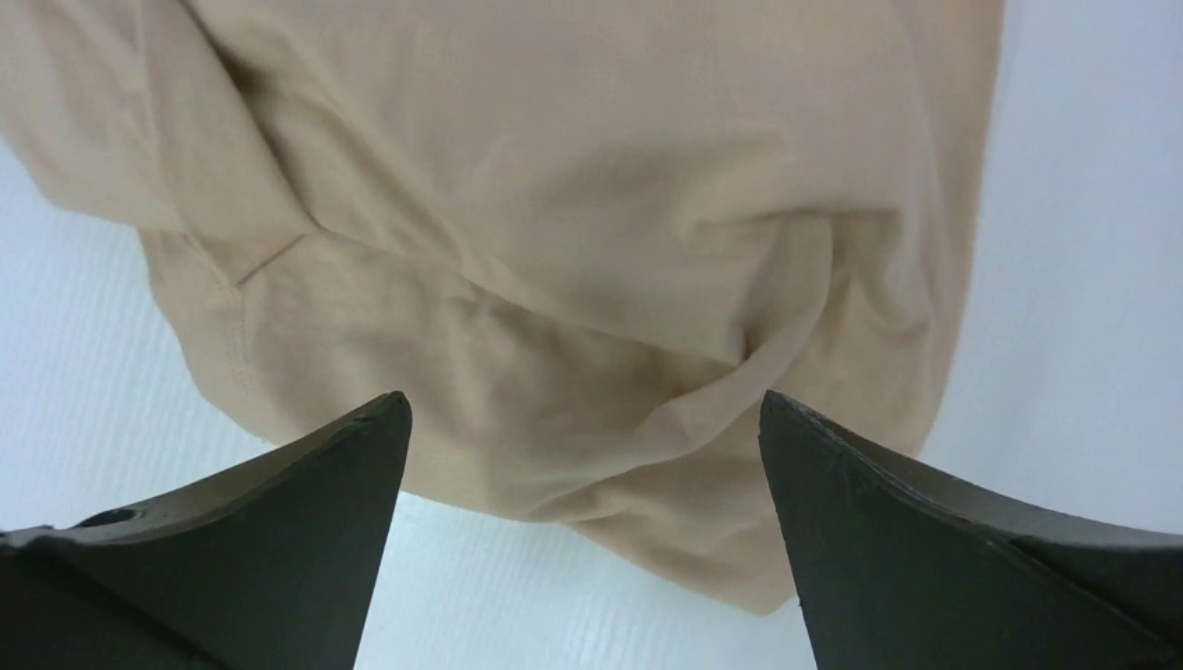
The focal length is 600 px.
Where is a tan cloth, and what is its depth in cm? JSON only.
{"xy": [581, 217], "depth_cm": 20.3}
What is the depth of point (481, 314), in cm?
21.2
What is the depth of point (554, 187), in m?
0.203
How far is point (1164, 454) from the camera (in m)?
0.205
